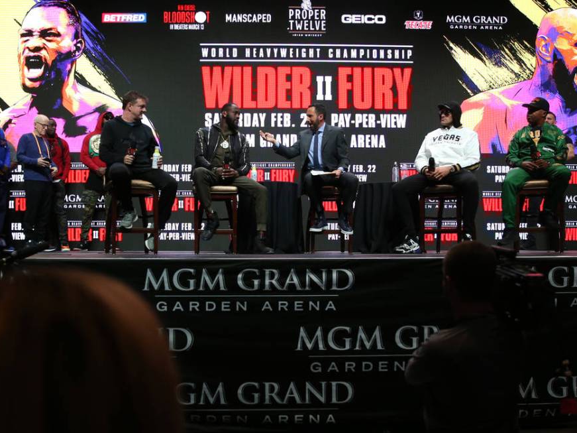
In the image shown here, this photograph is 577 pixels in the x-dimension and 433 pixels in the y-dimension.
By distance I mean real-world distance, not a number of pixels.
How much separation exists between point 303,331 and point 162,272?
89 centimetres

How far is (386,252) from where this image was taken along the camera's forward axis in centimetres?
553

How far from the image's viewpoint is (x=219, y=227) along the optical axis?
719 cm

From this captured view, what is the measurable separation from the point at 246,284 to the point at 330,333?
1.89ft

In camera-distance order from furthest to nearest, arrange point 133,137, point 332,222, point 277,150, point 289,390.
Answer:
point 332,222 → point 277,150 → point 133,137 → point 289,390

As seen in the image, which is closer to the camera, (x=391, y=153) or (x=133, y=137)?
(x=133, y=137)

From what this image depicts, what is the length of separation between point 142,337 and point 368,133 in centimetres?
700

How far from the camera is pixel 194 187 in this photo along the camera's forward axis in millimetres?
5154

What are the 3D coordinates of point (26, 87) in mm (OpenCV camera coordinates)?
(-2985, -1474, 7292)

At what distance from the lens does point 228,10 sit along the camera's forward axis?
734 cm

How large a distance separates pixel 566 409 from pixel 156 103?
5.99 metres

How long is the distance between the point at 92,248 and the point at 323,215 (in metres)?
3.02

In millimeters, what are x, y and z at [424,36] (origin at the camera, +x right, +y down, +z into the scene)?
(1582, -2099, 7370)

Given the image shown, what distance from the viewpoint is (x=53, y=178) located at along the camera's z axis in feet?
21.3

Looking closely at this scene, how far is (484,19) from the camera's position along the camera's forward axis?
24.2ft

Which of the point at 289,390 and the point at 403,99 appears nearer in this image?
the point at 289,390

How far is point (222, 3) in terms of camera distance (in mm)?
7342

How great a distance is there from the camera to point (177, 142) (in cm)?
737

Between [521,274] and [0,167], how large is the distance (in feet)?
18.3

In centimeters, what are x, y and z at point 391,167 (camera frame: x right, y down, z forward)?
(120, -57, 735)

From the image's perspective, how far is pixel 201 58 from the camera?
7.35 meters

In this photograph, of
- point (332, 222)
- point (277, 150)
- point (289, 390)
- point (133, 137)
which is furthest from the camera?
point (332, 222)

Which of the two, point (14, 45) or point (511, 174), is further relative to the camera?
point (14, 45)
